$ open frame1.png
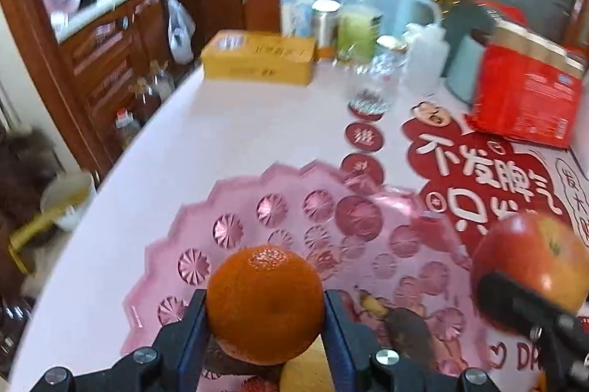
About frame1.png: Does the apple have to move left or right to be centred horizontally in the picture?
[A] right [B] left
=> B
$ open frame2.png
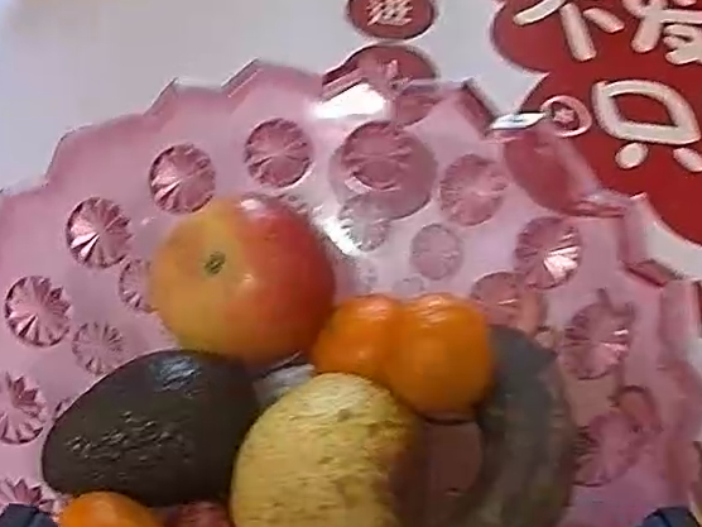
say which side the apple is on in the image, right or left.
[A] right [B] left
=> B
